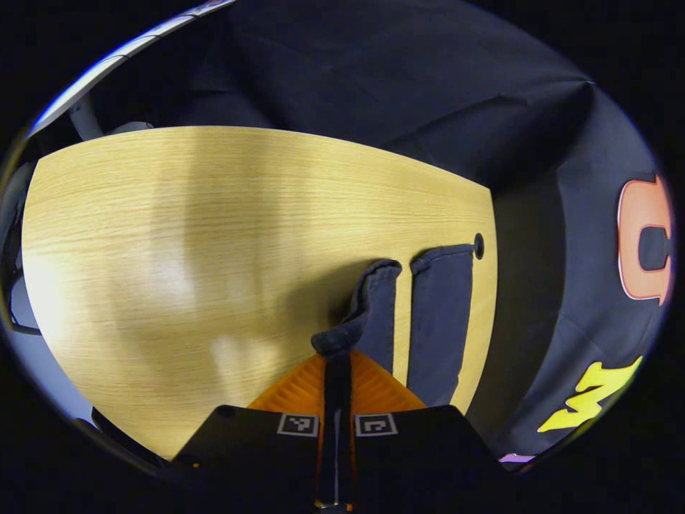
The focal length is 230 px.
**Tell me the distance between the camera and the point at (297, 108). Reply in plain English.**
Looks like 21.0 inches.

**Find the distance between the point at (185, 228) and the camera. Reply in plain English.**
Approximately 5.1 inches.

**what depth is the light wooden table @ (173, 235) at
Reply in plain English.**
Its depth is about 4.9 inches.

**Give me the difference in range between the point at (359, 138) and the point at (288, 215), the first being farther. Reply in plain English.**
Around 16.5 inches deeper.

**please estimate depth for the point at (262, 133)
Reply in plain English.**
6.2 inches or so.

**depth of the point at (233, 367)
Reply in plain English.**
I'd estimate 5.8 inches.

**10 inches: is the point at (280, 157) farther than that from the camera? (yes/no)**
no

